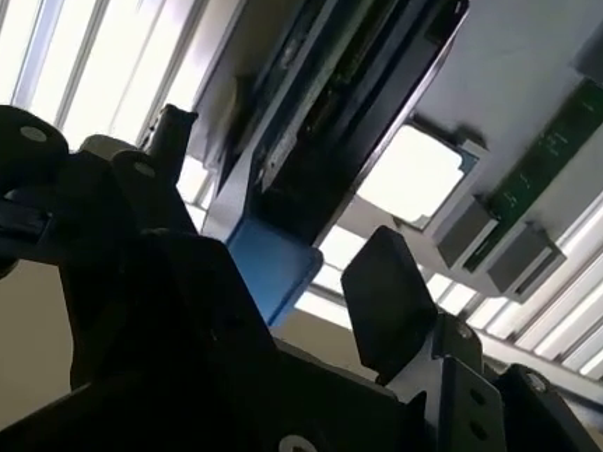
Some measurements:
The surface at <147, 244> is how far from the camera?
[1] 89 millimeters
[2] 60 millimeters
1

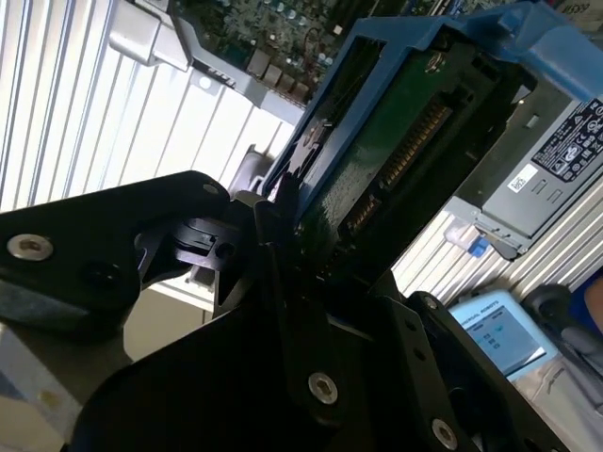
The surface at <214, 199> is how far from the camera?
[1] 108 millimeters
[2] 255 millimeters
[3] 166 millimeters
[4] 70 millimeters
1

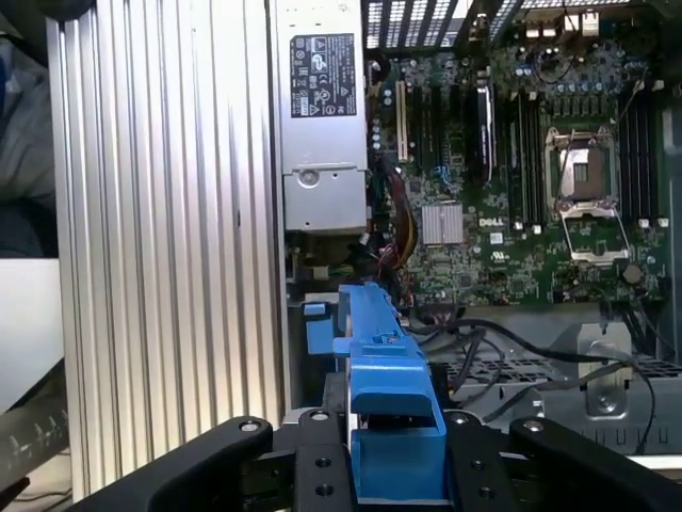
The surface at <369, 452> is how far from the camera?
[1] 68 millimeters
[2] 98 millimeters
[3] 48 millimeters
2

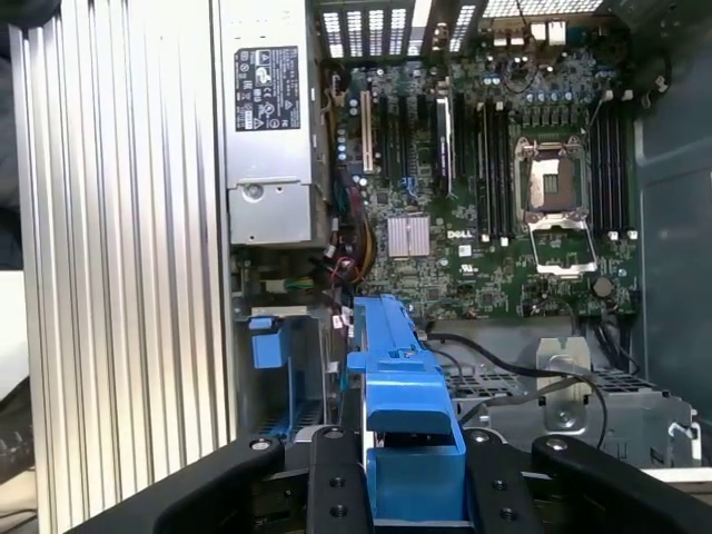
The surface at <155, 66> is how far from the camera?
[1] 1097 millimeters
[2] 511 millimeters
2

